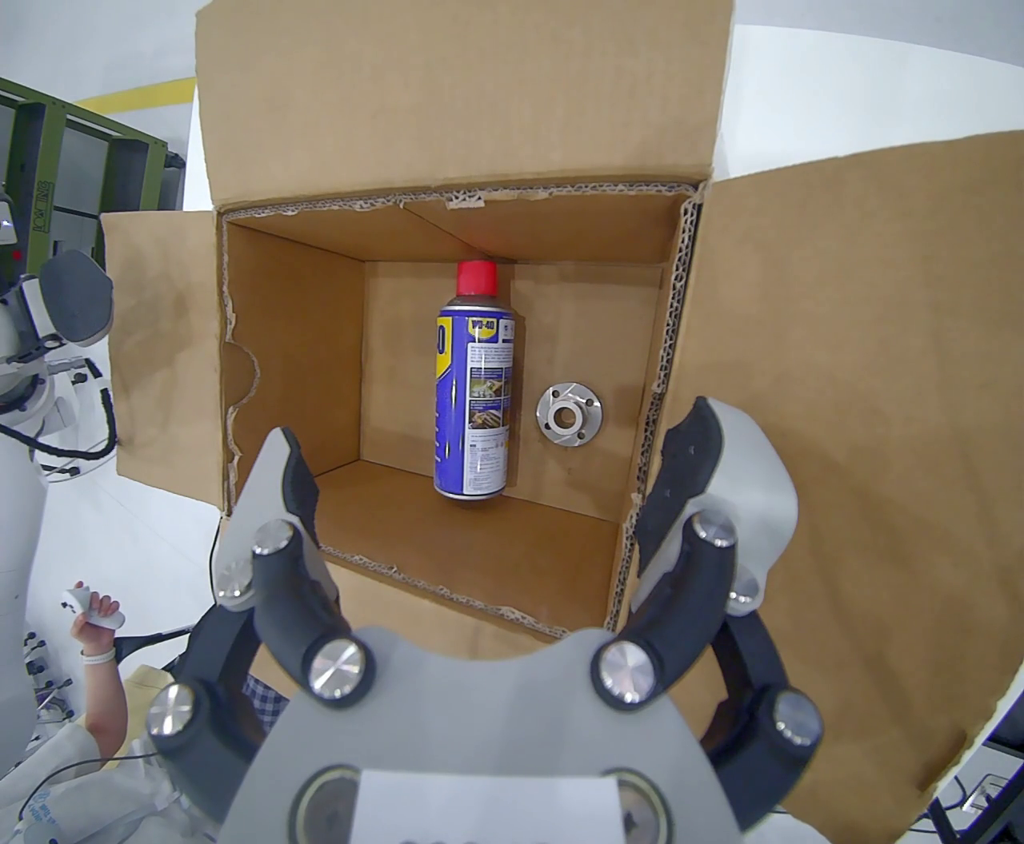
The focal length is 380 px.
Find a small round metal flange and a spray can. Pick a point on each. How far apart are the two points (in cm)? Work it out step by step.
Small round metal flange: pixel (569, 416), depth: about 33.5 cm
Spray can: pixel (476, 398), depth: about 30.4 cm
Offset across the image: about 8.1 cm
Depth offset = 33.5 - 30.4 = 3.1 cm
Distance = sqrt(offset across the image^2 + depth offset^2) = sqrt(8.1^2 + 3.1^2) = 8.7 cm
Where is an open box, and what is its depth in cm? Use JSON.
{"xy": [290, 386], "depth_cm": 33.4}
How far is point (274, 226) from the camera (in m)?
0.27
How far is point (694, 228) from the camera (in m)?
0.15
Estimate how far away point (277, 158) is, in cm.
21.7
